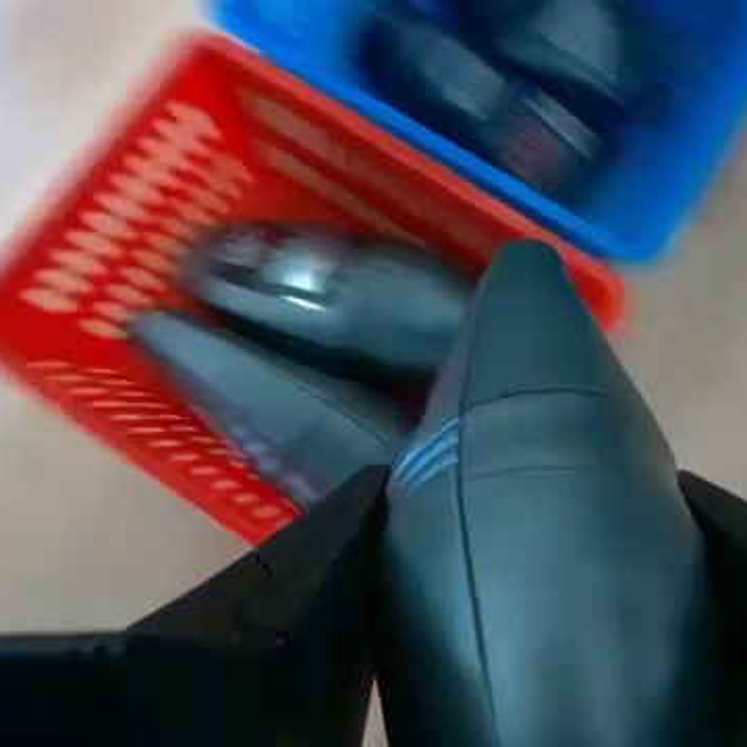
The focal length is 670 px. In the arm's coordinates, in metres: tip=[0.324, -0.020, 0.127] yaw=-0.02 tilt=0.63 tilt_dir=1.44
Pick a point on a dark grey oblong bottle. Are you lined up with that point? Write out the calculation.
Dark grey oblong bottle: pixel (534, 499)
Where the gripper would land if lowered straight down: (526, 497)
Error right in the image ≈ -0.005 m
Error up in the image ≈ -0.003 m
Image right, in the arm's axes = (cos(yaw), sin(yaw)) = (cos(-0.02), sin(-0.02)) = (1.000, -0.020)
Image up, in the arm's axes = (-sin(yaw), cos(yaw)) = (0.020, 1.000)
Move = error right · image right + error up · image up = -0.005 · (1.000, -0.020) + (-0.003) · (0.020, 1.000) = (-0.005, -0.003) m
New position = tip + move = (0.324, -0.020) + (-0.005, -0.003) = (0.319, -0.023) m
Length of the move = √((-0.005)² + (-0.003)²) = 0.006 m
Lined up (within 0.02 m)? 0.006 < 0.02, so yes
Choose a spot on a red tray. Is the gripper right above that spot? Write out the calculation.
Red tray: pixel (106, 291)
Where the gripper would land if lowered straight down: (526, 497)
Error right in the image ≈ -0.116 m
Error up in the image ≈ 0.074 m
Image right, in the arm's axes = (cos(yaw), sin(yaw)) = (cos(-0.02), sin(-0.02)) = (1.000, -0.020)
Image up, in the arm's axes = (-sin(yaw), cos(yaw)) = (0.020, 1.000)
Move = error right · image right + error up · image up = -0.116 · (1.000, -0.020) + 0.074 · (0.020, 1.000) = (-0.115, 0.076) m
New position = tip + move = (0.324, -0.020) + (-0.115, 0.076) = (0.209, 0.056) m
Length of the move = √((-0.115)² + 0.076²) = 0.138 m
Lined up (within 0.02 m)? 0.138 ≥ 0.02, so no
